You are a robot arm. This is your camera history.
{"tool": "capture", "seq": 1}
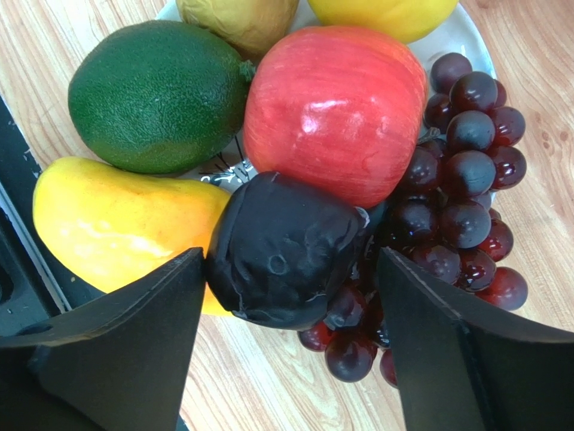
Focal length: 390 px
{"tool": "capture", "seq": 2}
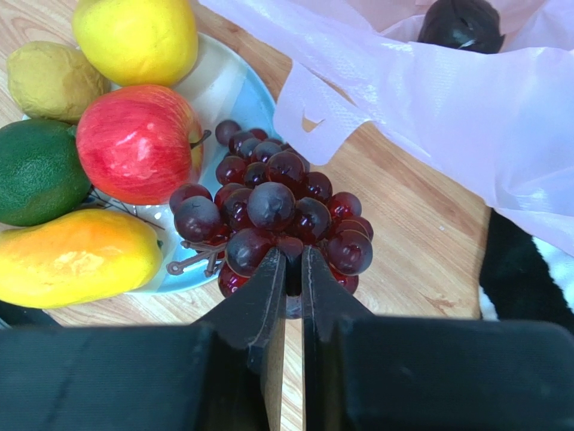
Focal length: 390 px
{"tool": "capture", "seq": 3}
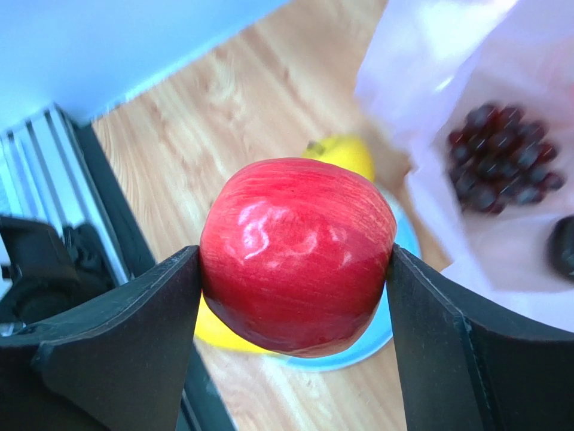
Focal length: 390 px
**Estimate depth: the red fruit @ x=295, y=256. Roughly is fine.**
118 mm

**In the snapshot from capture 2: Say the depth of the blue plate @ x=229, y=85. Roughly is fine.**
304 mm

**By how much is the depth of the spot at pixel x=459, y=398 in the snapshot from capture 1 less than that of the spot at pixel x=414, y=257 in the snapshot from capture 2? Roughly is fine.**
233 mm

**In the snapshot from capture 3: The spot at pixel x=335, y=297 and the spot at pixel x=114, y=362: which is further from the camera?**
the spot at pixel x=335, y=297

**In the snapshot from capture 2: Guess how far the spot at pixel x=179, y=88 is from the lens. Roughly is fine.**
305 mm

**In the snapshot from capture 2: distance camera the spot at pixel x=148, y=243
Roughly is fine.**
265 mm

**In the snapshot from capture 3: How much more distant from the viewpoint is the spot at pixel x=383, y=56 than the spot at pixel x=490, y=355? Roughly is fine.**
119 mm

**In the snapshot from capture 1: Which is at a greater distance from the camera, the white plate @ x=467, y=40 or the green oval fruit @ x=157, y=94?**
the white plate

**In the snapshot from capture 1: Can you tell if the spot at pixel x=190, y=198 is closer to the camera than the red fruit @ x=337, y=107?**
no

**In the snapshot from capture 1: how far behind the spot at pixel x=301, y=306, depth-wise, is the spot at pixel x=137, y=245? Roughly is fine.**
33 mm

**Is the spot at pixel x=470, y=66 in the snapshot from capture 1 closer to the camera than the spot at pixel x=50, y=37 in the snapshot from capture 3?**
yes

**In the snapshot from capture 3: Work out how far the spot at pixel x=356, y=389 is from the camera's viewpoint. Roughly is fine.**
354 mm

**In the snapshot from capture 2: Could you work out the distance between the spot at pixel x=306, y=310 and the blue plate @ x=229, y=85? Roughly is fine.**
254 mm

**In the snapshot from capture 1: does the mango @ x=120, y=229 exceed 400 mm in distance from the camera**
no

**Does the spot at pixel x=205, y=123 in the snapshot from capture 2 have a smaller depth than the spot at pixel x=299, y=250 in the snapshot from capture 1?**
no

